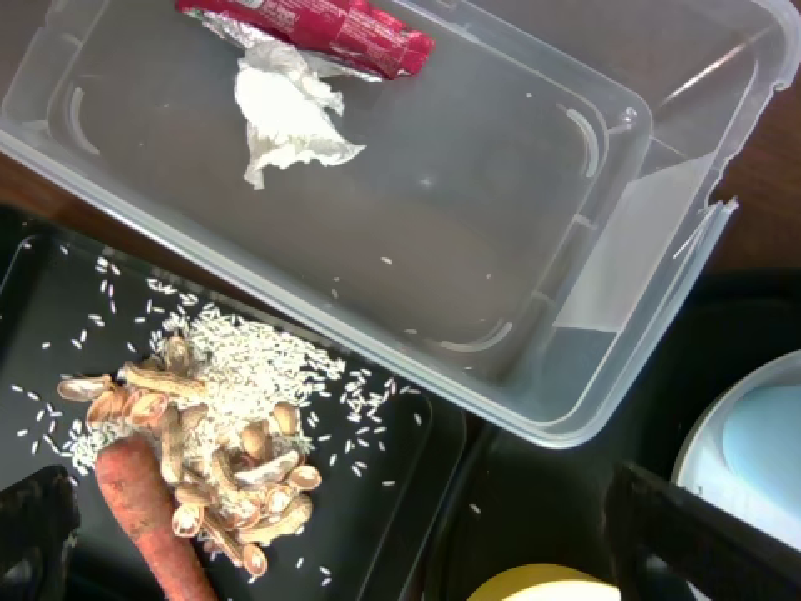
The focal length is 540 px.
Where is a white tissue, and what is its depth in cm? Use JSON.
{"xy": [284, 97], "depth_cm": 25.9}
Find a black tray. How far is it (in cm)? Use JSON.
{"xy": [14, 292], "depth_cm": 30.3}
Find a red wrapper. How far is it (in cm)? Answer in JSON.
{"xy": [339, 27], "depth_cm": 29.5}
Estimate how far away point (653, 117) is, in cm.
28.7
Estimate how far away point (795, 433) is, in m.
0.234
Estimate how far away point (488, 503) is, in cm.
29.0
